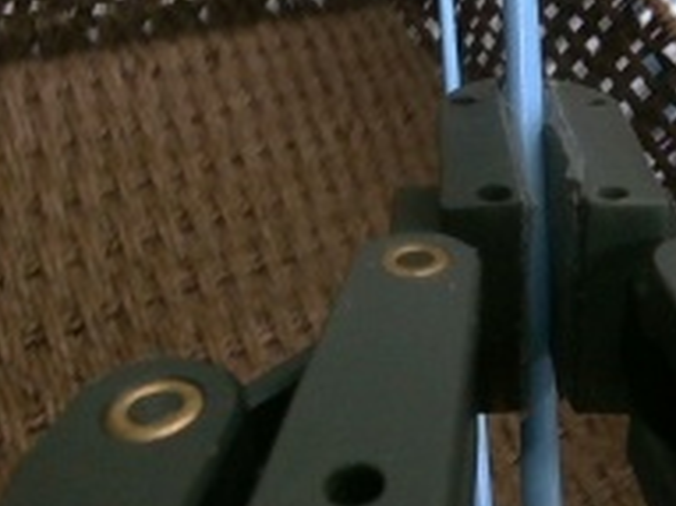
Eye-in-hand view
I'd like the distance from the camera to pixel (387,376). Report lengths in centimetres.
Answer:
The camera sees pixel (387,376) at a depth of 6 cm.
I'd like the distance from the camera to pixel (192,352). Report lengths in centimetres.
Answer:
The camera sees pixel (192,352) at a depth of 27 cm.
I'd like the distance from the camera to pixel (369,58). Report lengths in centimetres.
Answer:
The camera sees pixel (369,58) at a depth of 36 cm.
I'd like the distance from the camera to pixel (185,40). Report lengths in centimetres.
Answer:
The camera sees pixel (185,40) at a depth of 35 cm.
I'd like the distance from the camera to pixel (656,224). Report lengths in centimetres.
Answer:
The camera sees pixel (656,224) at a depth of 8 cm.
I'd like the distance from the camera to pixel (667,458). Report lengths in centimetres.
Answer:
The camera sees pixel (667,458) at a depth of 8 cm.
